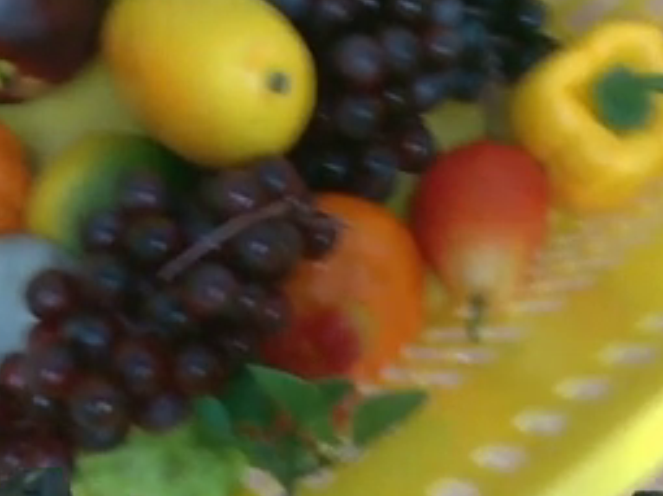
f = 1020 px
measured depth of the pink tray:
No pink tray in view.
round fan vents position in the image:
Can't see any round fan vents.
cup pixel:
Not in the image.
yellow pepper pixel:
column 614, row 112
